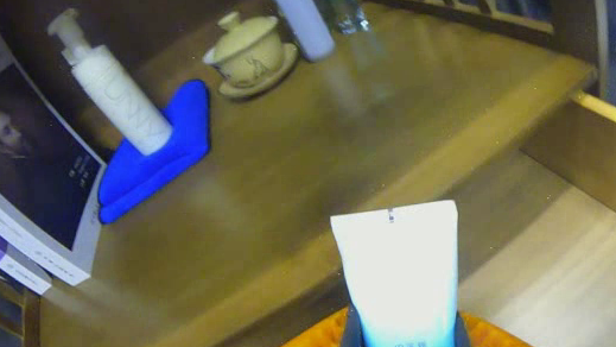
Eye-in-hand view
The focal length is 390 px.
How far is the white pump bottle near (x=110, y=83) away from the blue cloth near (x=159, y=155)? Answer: It's about 0.092 m.
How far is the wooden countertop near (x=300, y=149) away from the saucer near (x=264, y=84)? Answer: It's about 0.119 m.
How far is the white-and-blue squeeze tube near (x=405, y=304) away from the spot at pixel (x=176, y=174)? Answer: It's about 0.266 m.
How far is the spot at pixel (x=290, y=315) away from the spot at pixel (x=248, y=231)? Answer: It's about 0.070 m.
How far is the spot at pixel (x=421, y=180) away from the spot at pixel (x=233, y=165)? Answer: It's about 0.159 m.
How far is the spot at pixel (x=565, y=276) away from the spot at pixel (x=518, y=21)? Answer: It's about 0.216 m.
